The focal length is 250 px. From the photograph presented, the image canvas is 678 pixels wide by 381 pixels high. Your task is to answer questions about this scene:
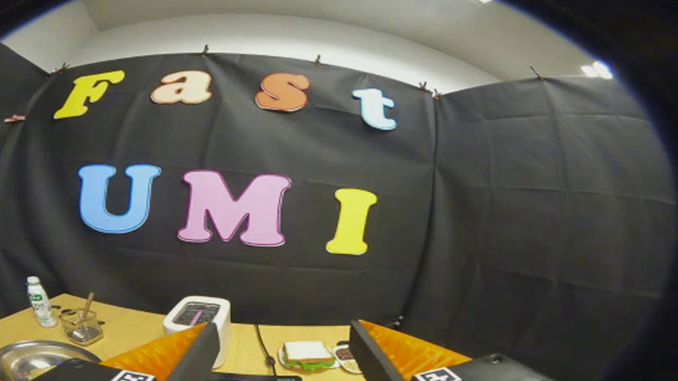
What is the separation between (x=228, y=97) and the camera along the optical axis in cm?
76.7

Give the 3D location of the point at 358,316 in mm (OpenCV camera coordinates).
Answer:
(100, 540, 857)

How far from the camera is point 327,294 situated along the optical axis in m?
0.82

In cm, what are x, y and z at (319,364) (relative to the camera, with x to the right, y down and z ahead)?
(-2.1, 42.3, 41.9)

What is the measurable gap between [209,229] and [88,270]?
0.57 m

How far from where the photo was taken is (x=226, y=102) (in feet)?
2.50

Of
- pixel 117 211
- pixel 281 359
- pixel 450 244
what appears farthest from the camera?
pixel 450 244

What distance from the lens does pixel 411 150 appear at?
98.1 cm

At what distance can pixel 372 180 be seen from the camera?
90.5 centimetres

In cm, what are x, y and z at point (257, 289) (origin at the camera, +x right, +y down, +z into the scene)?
(-26.2, 36.8, 73.9)

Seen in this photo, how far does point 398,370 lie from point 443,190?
98.7 centimetres

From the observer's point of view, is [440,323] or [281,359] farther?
[440,323]

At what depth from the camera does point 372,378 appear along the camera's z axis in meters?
0.08

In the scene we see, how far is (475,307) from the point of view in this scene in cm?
71.8

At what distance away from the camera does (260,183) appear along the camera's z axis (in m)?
0.77

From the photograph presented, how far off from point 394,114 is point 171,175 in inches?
34.36

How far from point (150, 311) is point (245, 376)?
1.837 ft

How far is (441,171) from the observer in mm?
986

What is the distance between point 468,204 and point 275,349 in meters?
0.86

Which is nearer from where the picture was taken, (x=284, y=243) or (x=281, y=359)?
(x=281, y=359)

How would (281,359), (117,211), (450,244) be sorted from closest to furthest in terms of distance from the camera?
(281,359) → (117,211) → (450,244)

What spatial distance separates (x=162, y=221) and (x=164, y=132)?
362mm
